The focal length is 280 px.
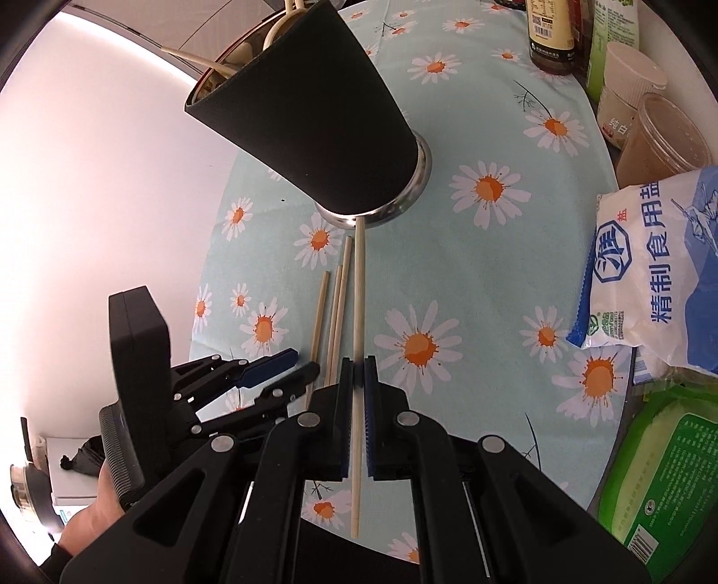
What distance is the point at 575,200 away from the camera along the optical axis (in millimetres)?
147

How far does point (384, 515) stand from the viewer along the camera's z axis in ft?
0.574

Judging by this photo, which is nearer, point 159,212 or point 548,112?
point 548,112

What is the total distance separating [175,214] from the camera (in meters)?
1.195

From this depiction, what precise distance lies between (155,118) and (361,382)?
1.638 m

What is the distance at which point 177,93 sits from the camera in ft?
3.121

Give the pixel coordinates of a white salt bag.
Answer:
(660, 270)

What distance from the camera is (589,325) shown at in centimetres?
12.7

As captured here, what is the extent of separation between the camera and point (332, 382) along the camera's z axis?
8.50 inches

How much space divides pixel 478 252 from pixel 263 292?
207 millimetres

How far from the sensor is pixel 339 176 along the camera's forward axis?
0.567ft

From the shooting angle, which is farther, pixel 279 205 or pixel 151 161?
pixel 151 161

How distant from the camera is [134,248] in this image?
1025 mm

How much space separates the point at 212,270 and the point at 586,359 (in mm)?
404

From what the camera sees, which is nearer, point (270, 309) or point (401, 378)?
point (401, 378)

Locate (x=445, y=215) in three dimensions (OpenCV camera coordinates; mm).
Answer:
(68, -63, 197)

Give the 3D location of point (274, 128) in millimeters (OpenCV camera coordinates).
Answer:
(-43, -90, 122)

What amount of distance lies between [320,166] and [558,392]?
0.703ft
